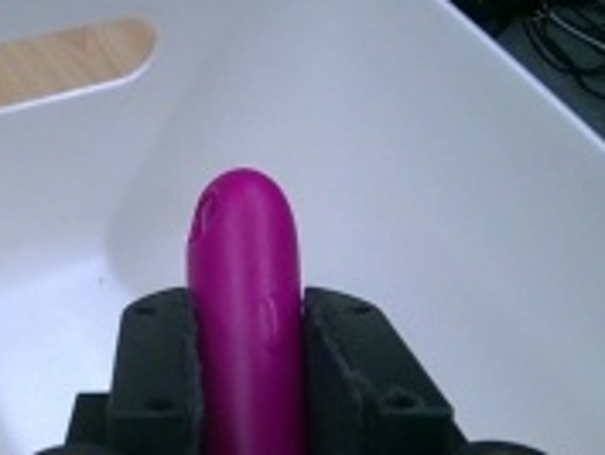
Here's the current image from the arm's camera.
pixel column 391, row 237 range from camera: 25.0 cm
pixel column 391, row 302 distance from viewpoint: 25.8 cm
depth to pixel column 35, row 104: 22.9 cm
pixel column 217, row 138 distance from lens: 27.9 cm
